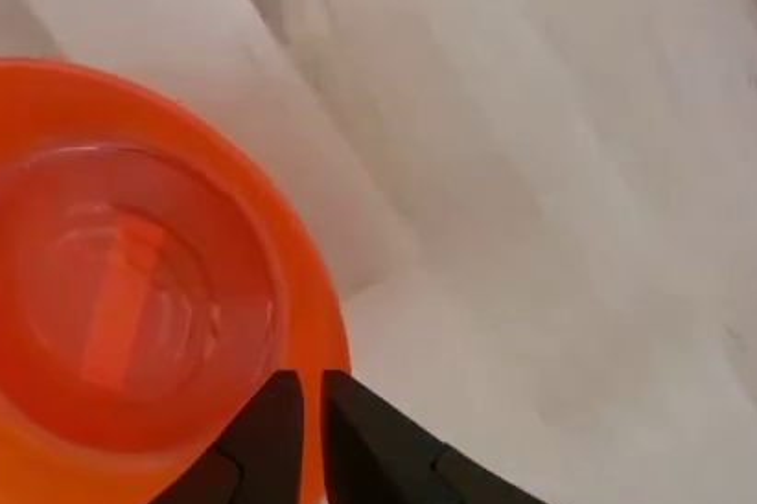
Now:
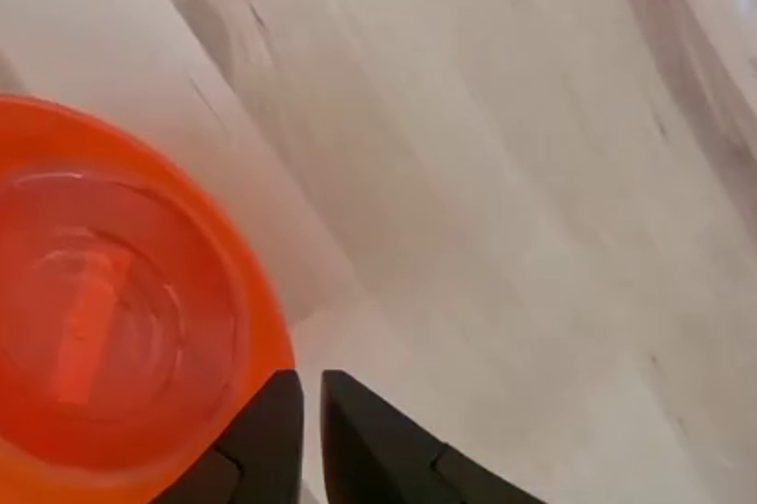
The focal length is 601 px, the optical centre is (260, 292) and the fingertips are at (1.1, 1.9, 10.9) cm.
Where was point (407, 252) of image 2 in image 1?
[470, 221]
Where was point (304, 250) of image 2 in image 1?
[359, 220]
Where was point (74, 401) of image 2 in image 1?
[106, 383]
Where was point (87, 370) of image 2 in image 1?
[118, 351]
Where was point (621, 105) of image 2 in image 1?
[711, 57]
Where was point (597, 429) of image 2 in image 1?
[671, 408]
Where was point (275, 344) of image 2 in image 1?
[320, 320]
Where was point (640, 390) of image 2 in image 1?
[718, 369]
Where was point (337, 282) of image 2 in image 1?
[394, 253]
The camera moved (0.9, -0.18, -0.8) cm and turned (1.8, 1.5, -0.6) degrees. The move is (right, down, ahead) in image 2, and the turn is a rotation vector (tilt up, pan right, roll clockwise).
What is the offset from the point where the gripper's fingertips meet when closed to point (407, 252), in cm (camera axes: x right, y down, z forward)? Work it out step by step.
Same point in image 1: (470, 221)
Lens distortion: small
With the camera's turn undone = (470, 221) rotated by (-1.8, -1.5, 0.6) degrees = (452, 243)
Shift in x = 452 - 407 = 45 px
Pixels from centre = 452 - 260 = 192 px
Depth = (focal length × move right - pixels from centre × move ahead) / shift = (601 × 0.9 - 192 × (-0.8)) / 45 = (540.9 - (-153.6)) / 45 = 694.5 / 45 = 15.4 cm
Right of the camera = (x - centre x) × depth / focal length = (407 - 260) × 15.4 / 601 = 3.8 cm
Down from the camera = (y - centre y) × depth / focal length = (252 - 292) × 15.4 / 601 = -1.0 cm
Offset = (right, down, depth) - fingertips = (3.8, -1.0, 15.4) - (1.1, 1.9, 10.9) = (2.7, -2.9, 4.5) cm
Between the fingers? no
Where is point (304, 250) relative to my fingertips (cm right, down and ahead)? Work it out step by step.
Same point in image 1: (359, 220)
Lens distortion: small
With the camera's turn undone = (359, 220) rotated by (-1.8, -1.5, 0.6) degrees = (343, 240)
Shift in x = 343 - 304 = 39 px
Pixels from centre = 343 - 260 = 83 px
Depth = (focal length × move right - pixels from centre × move ahead) / shift = (601 × 0.9 - 83 × (-0.8)) / 39 = (540.9 - (-66.4)) / 39 = 607.3 / 39 = 15.6 cm
Right of the camera = (x - centre x) × depth / focal length = (304 - 260) × 15.6 / 601 = 1.1 cm
Down from the camera = (y - centre y) × depth / focal length = (250 - 292) × 15.6 / 601 = -1.1 cm
Offset = (right, down, depth) - fingertips = (1.1, -1.1, 15.6) - (1.1, 1.9, 10.9) = (0.0, -3.0, 4.7) cm
Between the fingers? no
